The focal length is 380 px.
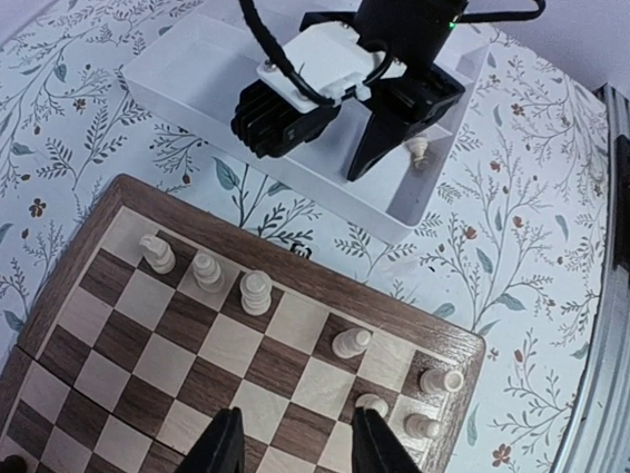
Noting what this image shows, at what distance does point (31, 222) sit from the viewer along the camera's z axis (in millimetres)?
244

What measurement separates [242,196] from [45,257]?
0.16 m

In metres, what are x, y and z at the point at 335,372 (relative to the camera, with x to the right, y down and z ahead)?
(0.013, 0.082, 0.218)

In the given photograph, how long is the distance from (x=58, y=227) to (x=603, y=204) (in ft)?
1.73

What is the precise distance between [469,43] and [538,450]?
0.43m

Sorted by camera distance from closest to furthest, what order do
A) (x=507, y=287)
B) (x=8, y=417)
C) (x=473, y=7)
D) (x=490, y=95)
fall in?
(x=8, y=417), (x=507, y=287), (x=490, y=95), (x=473, y=7)

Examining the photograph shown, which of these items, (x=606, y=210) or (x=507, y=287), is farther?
(x=606, y=210)

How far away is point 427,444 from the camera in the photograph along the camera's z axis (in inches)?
8.19

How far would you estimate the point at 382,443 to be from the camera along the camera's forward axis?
2.94 inches

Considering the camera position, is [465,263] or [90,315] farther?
[465,263]

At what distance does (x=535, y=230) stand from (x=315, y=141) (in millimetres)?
214

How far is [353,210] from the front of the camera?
10.54 inches

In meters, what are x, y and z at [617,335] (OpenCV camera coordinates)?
(0.296, 0.096, 0.282)

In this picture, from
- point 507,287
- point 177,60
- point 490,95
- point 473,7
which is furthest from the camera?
point 473,7

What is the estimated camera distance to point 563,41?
42.3 cm

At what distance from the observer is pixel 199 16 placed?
0.32m

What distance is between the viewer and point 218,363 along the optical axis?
21.0 centimetres

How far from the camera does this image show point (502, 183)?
32.1 centimetres

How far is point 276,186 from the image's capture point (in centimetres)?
28.5

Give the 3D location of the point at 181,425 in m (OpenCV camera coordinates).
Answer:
(-0.076, 0.110, 0.193)

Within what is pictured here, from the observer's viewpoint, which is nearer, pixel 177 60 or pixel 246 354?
pixel 246 354

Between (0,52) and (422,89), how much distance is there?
46.3cm

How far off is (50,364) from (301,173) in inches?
8.40
